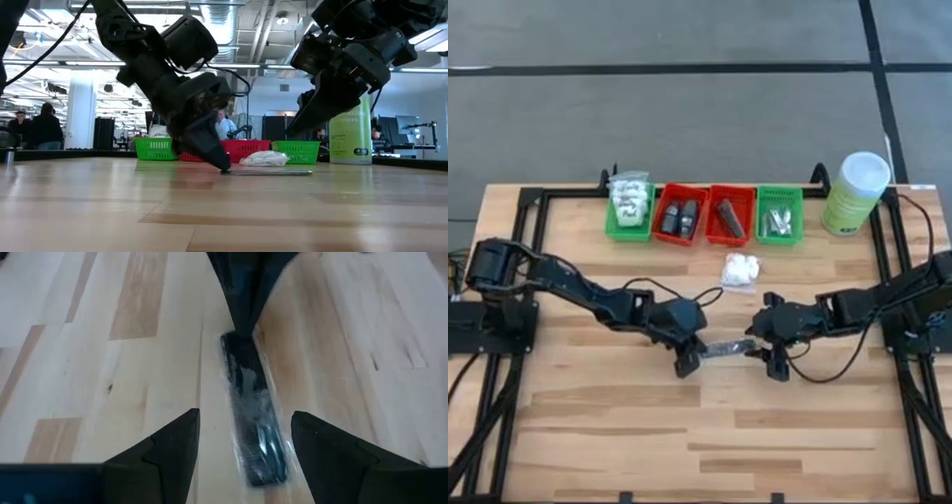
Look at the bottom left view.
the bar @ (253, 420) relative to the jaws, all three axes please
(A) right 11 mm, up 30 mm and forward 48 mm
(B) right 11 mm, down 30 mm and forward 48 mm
(B) right 11 mm, down 30 mm and forward 48 mm
